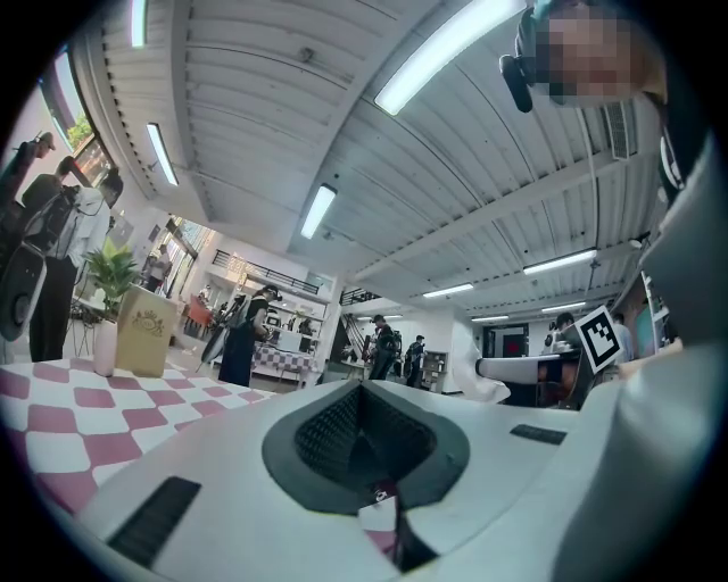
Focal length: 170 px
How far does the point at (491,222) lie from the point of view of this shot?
approx. 2.06 m
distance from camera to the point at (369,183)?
approx. 1.99 m
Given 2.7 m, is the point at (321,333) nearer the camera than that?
no
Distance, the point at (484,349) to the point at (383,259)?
approx. 5.13 m
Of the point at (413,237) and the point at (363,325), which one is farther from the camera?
the point at (363,325)
